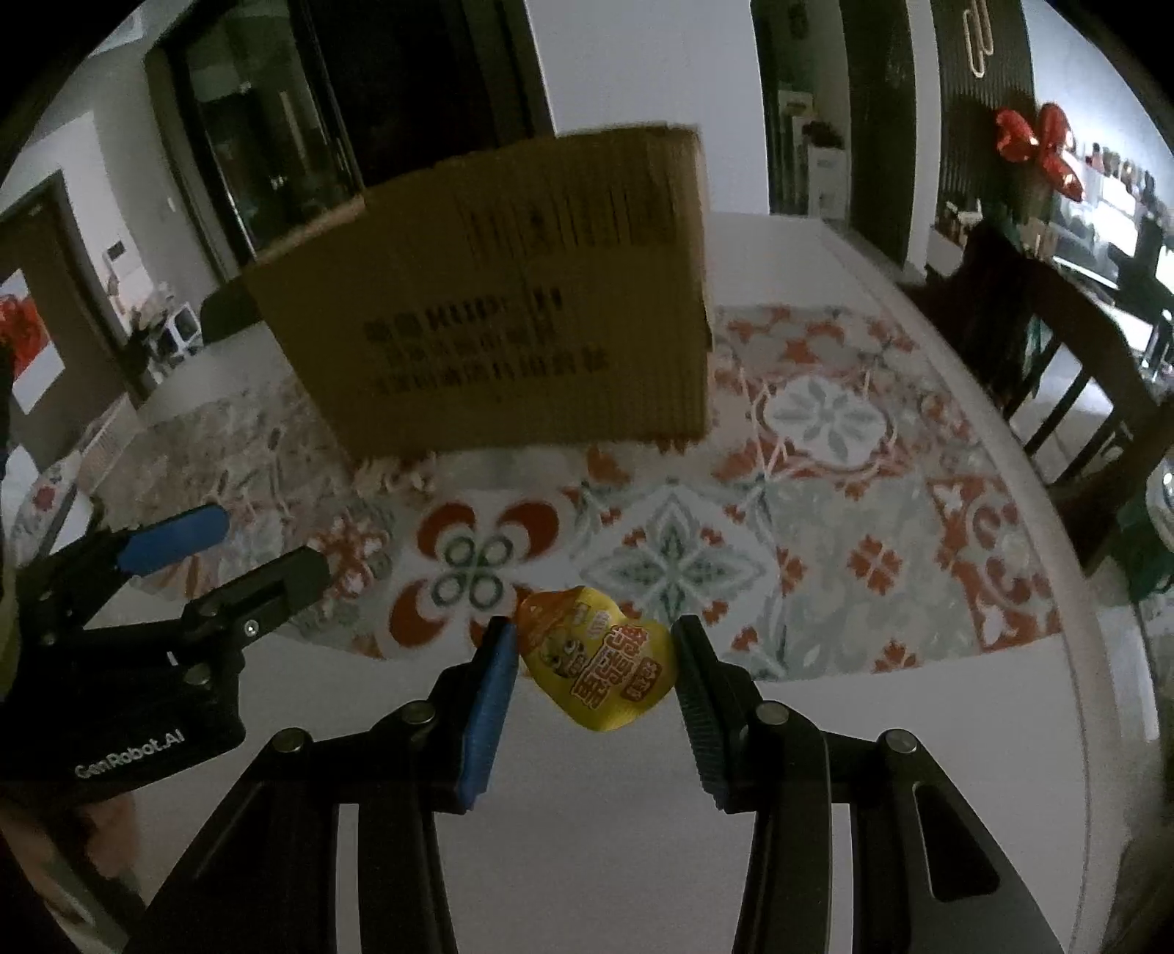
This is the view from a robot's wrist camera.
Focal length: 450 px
Question: In this image, is the yellow snack pouch narrower than 0.067 meters? (Y/N)
Answer: Y.

Question: Depth of the yellow snack pouch from the viewer? Answer in metres. Leave out the unit.
Answer: 0.105

Question: Camera-to-brown cardboard box range? Answer in metres. Leave out the unit.
Answer: 0.173

Question: Find the real distance, not the image one, between the yellow snack pouch near (601, 664) and the brown cardboard box near (519, 293). Answer in metres. Leave out the unit.
Answer: 0.148

